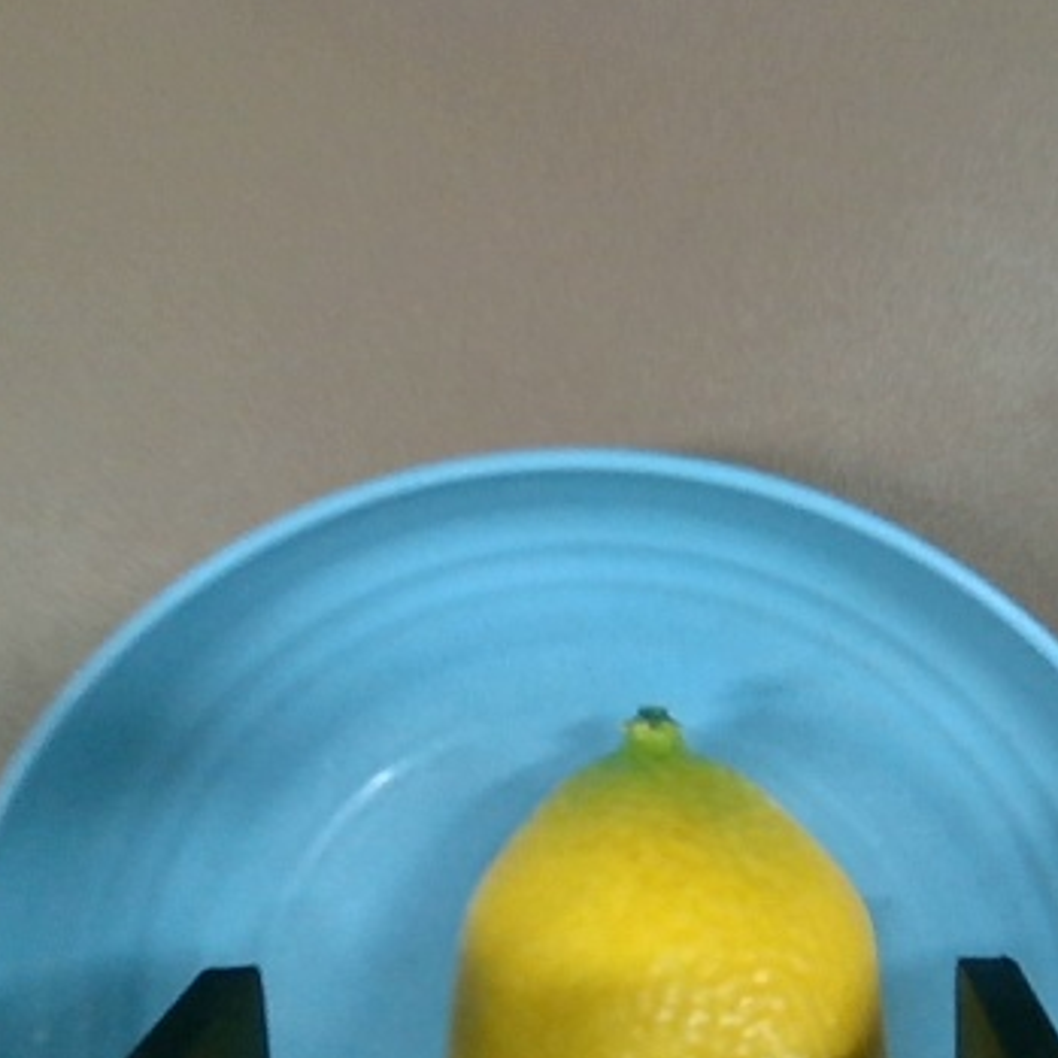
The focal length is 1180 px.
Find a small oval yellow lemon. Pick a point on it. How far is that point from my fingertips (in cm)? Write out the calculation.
Where the fingertips would meet: at (615, 977), depth ≈ 16.4 cm
Small oval yellow lemon: at (671, 1017), depth ≈ 13.4 cm
Ahead = object depth - fingertip depth = 13.4 - 16.4 = -3.0 cm
Right of the fingertips ≈ 0.8 cm
Down from the fingertips ≈ -0.6 cm
Straight-line distance = sqrt(ahead^2 + right^2 + down^2) = sqrt((-3.0)^2 + 0.8^2 + (-0.6)^2) = 3.2 cm
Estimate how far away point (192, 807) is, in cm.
18.3
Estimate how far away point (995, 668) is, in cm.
17.3
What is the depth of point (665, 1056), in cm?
13.2
